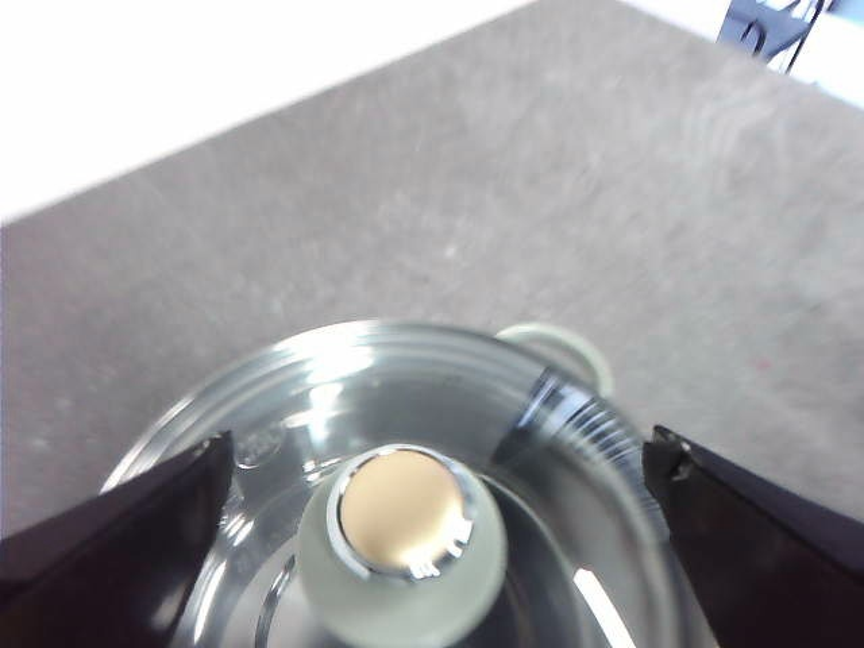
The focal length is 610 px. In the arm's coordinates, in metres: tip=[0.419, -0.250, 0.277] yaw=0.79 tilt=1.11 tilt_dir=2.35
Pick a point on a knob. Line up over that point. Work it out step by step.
Knob: at (401, 542)
Going straight down, the gripper lands at: (434, 599)
Error right in the image ≈ -0.011 m
Error up in the image ≈ 0.009 m
Image right, in the arm's axes = (cos(yaw), sin(yaw)) = (cos(0.79), sin(0.79)) = (0.704, 0.710)
Image up, in the arm's axes = (-sin(yaw), cos(yaw)) = (-0.710, 0.704)
Move = error right * image right + error up * image up = -0.011 * (0.704, 0.710) + 0.009 * (-0.710, 0.704) = (-0.014, -0.001) m
New position = tip + move = (0.419, -0.250) + (-0.014, -0.001) = (0.405, -0.251) m
Distance to move = sqrt((-0.014)^2 + (-0.001)^2) = 0.014 m
Lined up before moving (within 0.02 m)? 0.014 < 0.02, so yes
